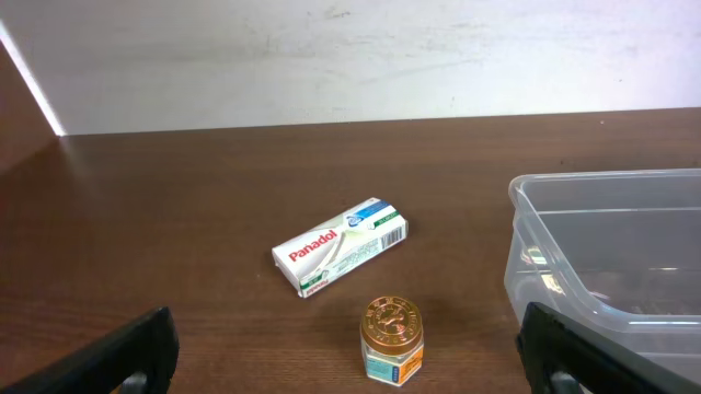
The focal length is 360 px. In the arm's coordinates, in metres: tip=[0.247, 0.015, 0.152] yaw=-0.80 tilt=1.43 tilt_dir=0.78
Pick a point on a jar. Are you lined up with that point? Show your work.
Jar: pixel (390, 323)
Going straight down, the gripper lands: below the image
Error right in the image ≈ 0.019 m
Error up in the image ≈ 0.080 m
Image right, in the arm's axes = (cos(yaw), sin(yaw)) = (cos(-0.80), sin(-0.80)) = (0.697, -0.717)
Image up, in the arm's axes = (-sin(yaw), cos(yaw)) = (0.717, 0.697)
Move = error right · image right + error up · image up = 0.019 · (0.697, -0.717) + 0.080 · (0.717, 0.697) = (0.071, 0.042) m
Goal = tip + move = (0.247, 0.015) + (0.071, 0.042) = (0.318, 0.057) m
Length of the move = √(0.071² + 0.042²) = 0.082 m
Lined up (within 0.02 m)? 0.082 ≥ 0.02, so no
